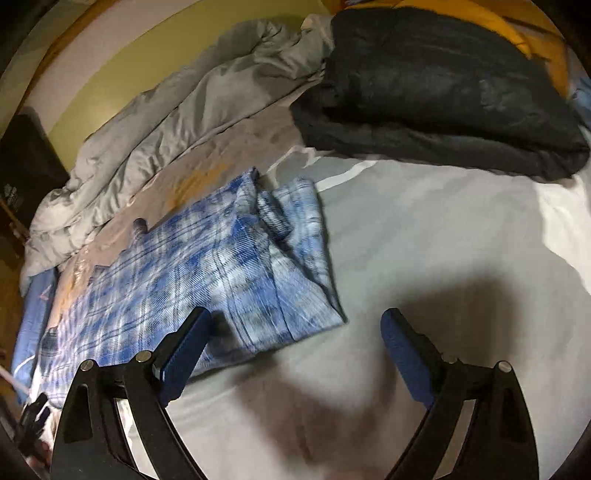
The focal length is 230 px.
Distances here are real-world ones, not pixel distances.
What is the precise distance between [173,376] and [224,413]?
61mm

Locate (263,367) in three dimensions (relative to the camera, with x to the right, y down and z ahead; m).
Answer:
(-0.018, 0.071, 0.121)

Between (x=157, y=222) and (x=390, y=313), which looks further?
(x=157, y=222)

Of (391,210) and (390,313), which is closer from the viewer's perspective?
(390,313)

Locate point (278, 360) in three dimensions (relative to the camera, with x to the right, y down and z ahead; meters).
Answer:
(-0.009, 0.065, 0.121)

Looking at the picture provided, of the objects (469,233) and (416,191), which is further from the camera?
(416,191)

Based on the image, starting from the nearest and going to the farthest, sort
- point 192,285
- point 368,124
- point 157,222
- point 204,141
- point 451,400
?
point 451,400 → point 192,285 → point 368,124 → point 157,222 → point 204,141

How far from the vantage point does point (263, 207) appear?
0.176m

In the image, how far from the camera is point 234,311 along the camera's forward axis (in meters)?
0.126

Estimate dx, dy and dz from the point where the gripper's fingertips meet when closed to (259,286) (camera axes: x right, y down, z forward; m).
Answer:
(-0.021, -0.014, 0.001)

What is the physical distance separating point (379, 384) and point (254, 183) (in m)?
0.180

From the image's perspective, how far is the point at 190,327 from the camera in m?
0.096

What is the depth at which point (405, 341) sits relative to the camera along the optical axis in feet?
0.257

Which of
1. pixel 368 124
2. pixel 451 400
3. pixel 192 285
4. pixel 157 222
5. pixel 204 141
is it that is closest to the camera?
pixel 451 400

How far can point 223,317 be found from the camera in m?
0.126

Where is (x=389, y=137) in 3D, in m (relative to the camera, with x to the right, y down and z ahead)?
(0.082, -0.095, 0.167)

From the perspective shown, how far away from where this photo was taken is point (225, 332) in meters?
0.123

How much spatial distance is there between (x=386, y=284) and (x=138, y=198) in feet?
2.094

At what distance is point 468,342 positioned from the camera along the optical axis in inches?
3.26

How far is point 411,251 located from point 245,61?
0.665m

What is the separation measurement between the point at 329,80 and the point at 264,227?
0.158 m

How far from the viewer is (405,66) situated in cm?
11.7

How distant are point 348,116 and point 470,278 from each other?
0.161 meters

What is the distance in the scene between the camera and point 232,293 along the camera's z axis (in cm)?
13.2

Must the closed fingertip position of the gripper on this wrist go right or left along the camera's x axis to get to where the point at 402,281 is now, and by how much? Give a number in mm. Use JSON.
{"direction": "right", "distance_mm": 62}

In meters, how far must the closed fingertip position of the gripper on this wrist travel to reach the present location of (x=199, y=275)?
0.072

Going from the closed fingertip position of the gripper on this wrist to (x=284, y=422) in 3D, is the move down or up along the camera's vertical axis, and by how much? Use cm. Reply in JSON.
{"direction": "down", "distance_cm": 5.7}
